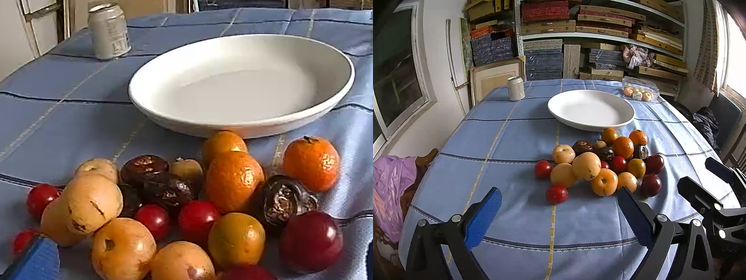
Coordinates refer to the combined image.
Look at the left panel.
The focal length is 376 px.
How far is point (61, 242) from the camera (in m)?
0.258
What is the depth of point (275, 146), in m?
0.346
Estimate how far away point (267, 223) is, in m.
0.245
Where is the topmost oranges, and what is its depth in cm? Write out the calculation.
Pixel: (234, 180)
Opposite edges: (216, 206), (248, 153)
Size in the image = √((248 - 216)² + (206 - 153)²) = 62 px
Real size ≈ 4.4 cm
Depth = focal length · real size / size in the image = 376 · 4.4 / 62 = 26.7 cm
